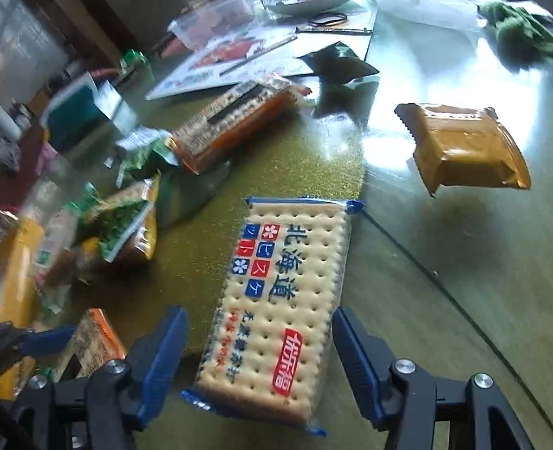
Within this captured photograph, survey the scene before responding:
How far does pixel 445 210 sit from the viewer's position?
160 mm

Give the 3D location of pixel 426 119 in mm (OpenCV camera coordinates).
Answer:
(84, -59, 136)

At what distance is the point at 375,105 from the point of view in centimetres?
21.6

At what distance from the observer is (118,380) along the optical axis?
6.3 centimetres

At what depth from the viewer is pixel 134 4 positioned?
114.5cm

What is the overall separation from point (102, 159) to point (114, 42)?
1.575m

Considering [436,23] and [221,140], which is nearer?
[221,140]

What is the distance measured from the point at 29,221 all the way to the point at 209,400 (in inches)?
12.88

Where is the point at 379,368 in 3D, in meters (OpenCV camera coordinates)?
(0.031, 0.042, 0.073)

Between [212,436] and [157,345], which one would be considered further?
[212,436]

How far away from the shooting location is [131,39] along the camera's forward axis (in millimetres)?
1318

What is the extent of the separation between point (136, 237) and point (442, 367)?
20.6 centimetres

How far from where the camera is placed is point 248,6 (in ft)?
1.302

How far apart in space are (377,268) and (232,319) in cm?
8.9

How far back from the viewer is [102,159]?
1.200 ft

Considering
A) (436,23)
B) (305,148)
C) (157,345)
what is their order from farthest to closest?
(436,23) > (305,148) > (157,345)

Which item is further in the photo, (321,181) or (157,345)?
(321,181)

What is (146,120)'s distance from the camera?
0.345 meters

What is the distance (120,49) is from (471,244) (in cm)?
196.4

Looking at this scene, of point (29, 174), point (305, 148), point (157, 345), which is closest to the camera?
point (157, 345)

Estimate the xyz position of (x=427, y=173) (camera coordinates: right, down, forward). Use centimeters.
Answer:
(8.1, -2.8, 13.7)

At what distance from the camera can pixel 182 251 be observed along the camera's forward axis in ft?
0.647
